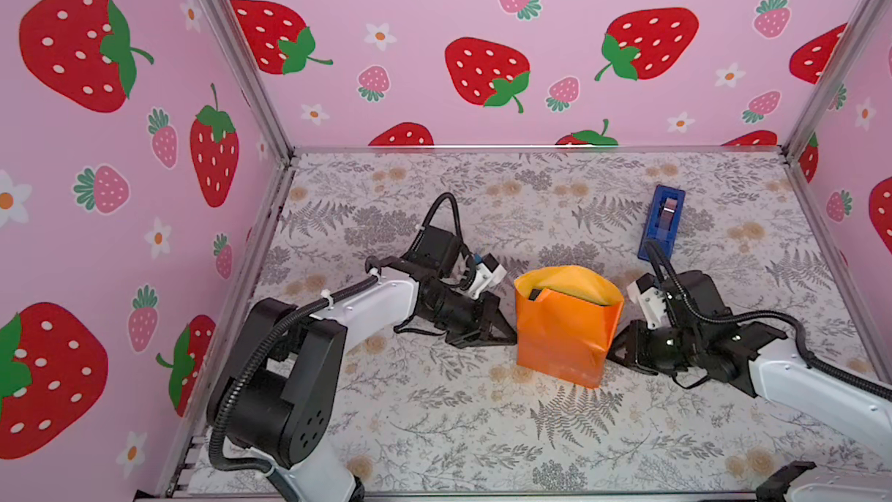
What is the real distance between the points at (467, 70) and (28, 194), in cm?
73.1
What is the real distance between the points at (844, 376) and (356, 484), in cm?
56.7
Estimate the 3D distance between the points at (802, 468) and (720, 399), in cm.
20.6
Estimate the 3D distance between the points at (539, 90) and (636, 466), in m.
0.744
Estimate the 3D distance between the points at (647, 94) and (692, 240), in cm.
33.2
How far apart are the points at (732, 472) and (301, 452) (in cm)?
64.6
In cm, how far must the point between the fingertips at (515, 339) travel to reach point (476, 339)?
8.8
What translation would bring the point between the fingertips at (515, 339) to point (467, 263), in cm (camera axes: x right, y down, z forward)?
-7.6, -12.3, -0.6
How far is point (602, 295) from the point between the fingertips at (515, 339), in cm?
15.9
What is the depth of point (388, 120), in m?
1.216
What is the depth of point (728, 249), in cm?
106.9
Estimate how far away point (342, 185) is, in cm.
117.7
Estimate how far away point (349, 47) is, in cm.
107.6
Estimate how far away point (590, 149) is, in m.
1.263
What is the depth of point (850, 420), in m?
0.512
